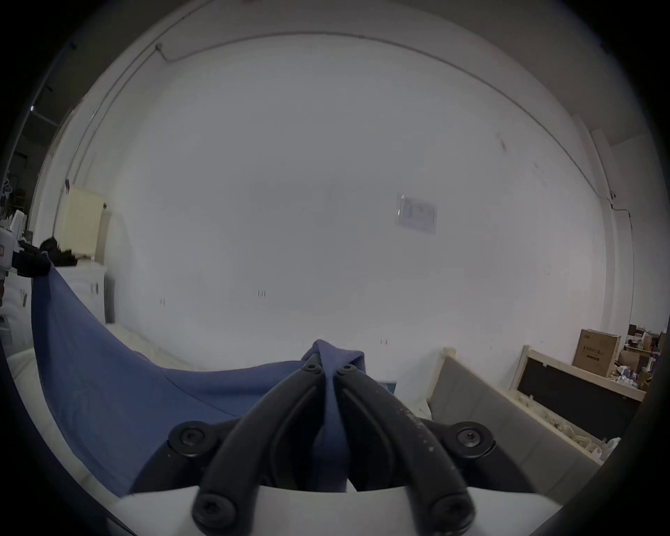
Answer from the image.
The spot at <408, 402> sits 34 inches from the camera.
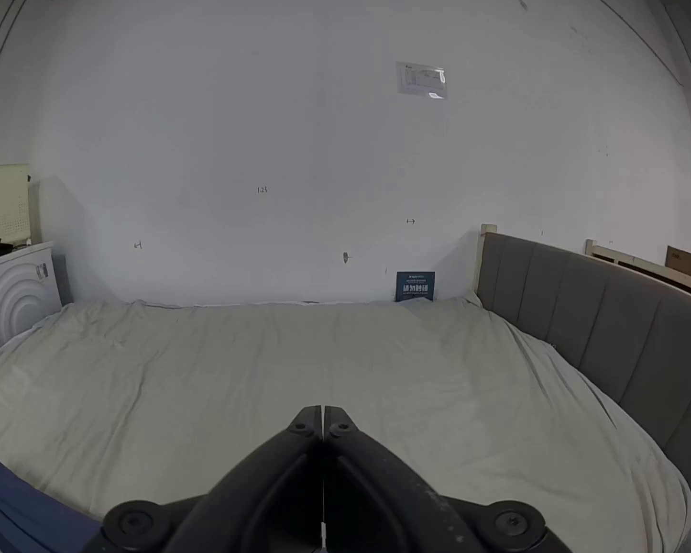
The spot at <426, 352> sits 27 inches from the camera.
